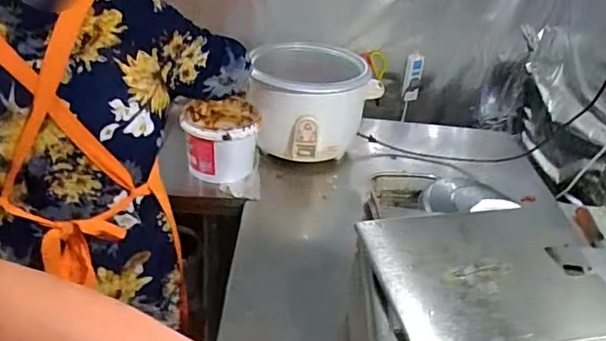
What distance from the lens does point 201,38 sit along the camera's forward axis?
2.833 feet

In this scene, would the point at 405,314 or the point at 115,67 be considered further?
the point at 115,67

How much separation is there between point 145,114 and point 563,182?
1.131 meters

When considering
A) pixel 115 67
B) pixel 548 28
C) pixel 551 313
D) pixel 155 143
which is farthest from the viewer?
pixel 548 28

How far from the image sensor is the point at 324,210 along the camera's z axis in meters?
1.278

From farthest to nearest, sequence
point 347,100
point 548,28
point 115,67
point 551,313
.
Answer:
point 548,28 → point 347,100 → point 115,67 → point 551,313

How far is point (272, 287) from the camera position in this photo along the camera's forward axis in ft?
4.409

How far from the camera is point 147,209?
34.87 inches

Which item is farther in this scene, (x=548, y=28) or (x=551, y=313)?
(x=548, y=28)

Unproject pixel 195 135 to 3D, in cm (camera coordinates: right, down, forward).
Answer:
(-23.9, -7.7, 114.8)

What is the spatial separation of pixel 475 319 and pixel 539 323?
3.11 inches

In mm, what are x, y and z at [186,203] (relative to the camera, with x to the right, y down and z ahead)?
(-273, 78, 1207)

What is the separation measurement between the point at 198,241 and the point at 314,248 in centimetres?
38.9

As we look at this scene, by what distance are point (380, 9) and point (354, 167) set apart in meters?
0.528

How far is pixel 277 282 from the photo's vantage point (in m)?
1.338

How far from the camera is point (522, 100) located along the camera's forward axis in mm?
1635

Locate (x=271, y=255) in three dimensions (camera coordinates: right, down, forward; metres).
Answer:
(-0.080, 0.219, 1.323)

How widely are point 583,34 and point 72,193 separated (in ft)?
4.309

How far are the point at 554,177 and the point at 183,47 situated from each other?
3.647ft

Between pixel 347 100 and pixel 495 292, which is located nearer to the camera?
pixel 495 292

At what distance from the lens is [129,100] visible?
30.78 inches

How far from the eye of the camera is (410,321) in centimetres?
65.8

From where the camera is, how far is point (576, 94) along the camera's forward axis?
4.463 feet
